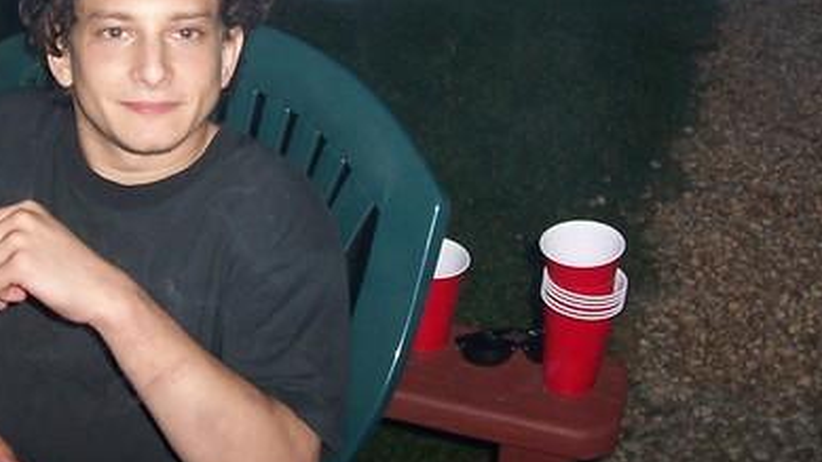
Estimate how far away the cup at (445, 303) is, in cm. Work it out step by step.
Edge pixels: (457, 241), (426, 355)
Physical size ≈ 14.8 cm
Size in the image = √((457 - 426)² + (355 - 241)²) = 118 px
Focal length ≈ 1440 px
Distance from the camera = focal length · physical size / size in the image = 1440 · 14.8 / 118 = 180.6 cm
